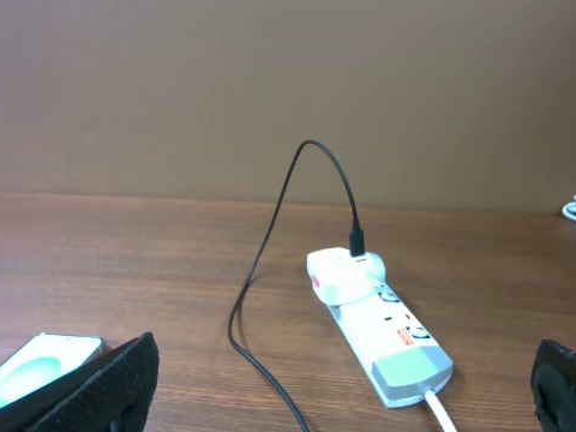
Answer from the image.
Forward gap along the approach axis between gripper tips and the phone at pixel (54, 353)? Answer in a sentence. Measured along the approach axis, the fingertips are short of the phone at pixel (54, 353) by 17.4 cm.
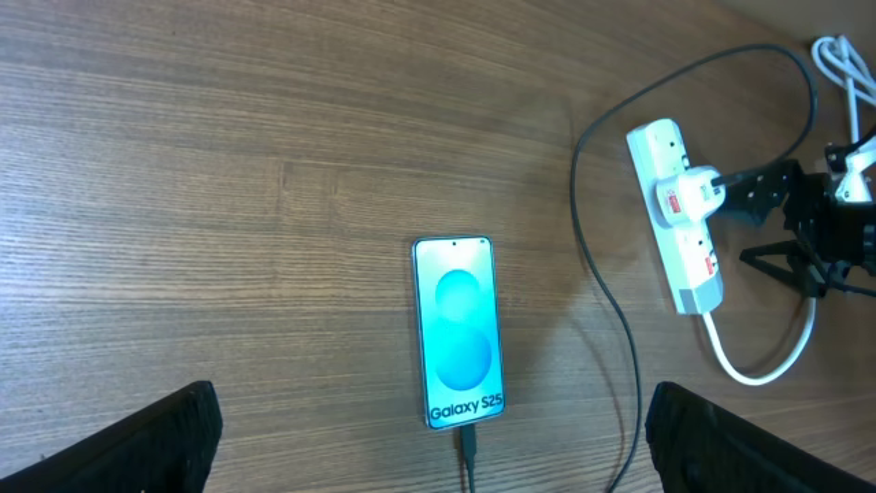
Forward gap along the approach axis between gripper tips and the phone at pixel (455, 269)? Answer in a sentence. Measured along the approach axis, the fingertips are short of the phone at pixel (455, 269) by 24.0 cm.
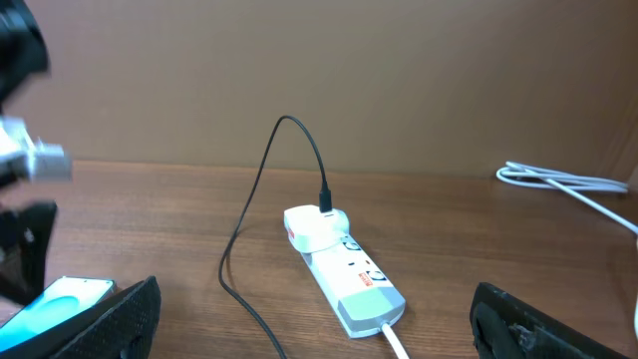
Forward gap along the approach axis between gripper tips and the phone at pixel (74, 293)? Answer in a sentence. Measured along the approach axis, the fingertips are short of the phone at pixel (74, 293) by 17.3 cm.
